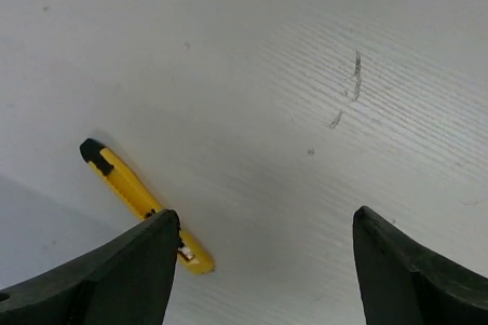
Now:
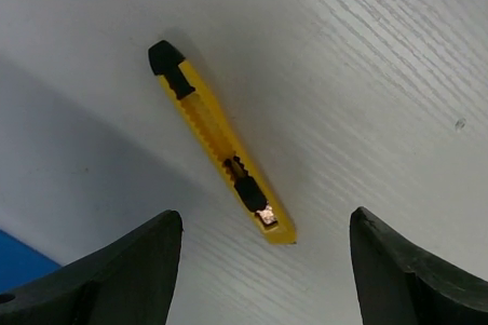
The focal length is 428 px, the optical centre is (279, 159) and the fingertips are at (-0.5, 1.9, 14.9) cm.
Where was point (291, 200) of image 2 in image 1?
[204, 237]
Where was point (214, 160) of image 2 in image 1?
[137, 215]
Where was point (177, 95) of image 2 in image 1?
[103, 173]
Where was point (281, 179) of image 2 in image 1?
[192, 222]
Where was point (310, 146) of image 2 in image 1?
[207, 192]
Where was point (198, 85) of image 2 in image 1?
[116, 163]
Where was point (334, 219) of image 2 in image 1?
[241, 247]
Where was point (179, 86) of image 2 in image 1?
[103, 166]
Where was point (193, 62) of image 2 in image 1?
[112, 148]
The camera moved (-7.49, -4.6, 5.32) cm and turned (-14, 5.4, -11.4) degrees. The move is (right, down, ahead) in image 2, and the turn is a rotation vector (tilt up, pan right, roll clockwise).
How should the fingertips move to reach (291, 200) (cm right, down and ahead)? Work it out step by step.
In image 1: (204, 237)
Lens distortion: small
Corrected for the turn = (204, 237) rotated by (14, -5.4, 11.4) degrees = (159, 112)
Parallax in x = 159 - 291 = -132 px
Pixels from centre = 159 - 279 = -120 px
Depth = (focal length * move right - pixels from centre * move ahead) / parallax = (428 * (-7.49) - (-120) * 5.32) / (-132) = (-3205.72 - (-638.4)) / (-132) = -2567.32 / (-132) = 19.4 cm
Right of the camera = (x - centre x) * depth / focal length = (291 - 279) * 19.4 / 428 = 0.5 cm
Down from the camera = (y - centre y) * depth / focal length = (200 - 159) * 19.4 / 428 = 1.9 cm
From the fingertips = (right, down, depth) - fingertips = (0.5, 1.9, 19.4) - (-0.5, 1.9, 14.9) = (1.0, 0.0, 4.5) cm
Is that point where the fingertips would close? no
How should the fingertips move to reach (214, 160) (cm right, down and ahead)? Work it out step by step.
In image 1: (137, 215)
Lens distortion: small
Corrected for the turn = (137, 215) rotated by (14, -5.4, 11.4) degrees = (92, 76)
Parallax in x = 92 - 214 = -122 px
Pixels from centre = 92 - 279 = -187 px
Depth = (focal length * move right - pixels from centre * move ahead) / parallax = (428 * (-7.49) - (-187) * 5.32) / (-122) = (-3205.72 - (-994.84)) / (-122) = -2210.88 / (-122) = 18.1 cm
Right of the camera = (x - centre x) * depth / focal length = (214 - 279) * 18.1 / 428 = -2.7 cm
Down from the camera = (y - centre y) * depth / focal length = (160 - 159) * 18.1 / 428 = 0.0 cm
From the fingertips = (right, down, depth) - fingertips = (-2.7, 0.0, 18.1) - (-0.5, 1.9, 14.9) = (-2.2, -1.9, 3.2) cm
Is that point where the fingertips would close? no
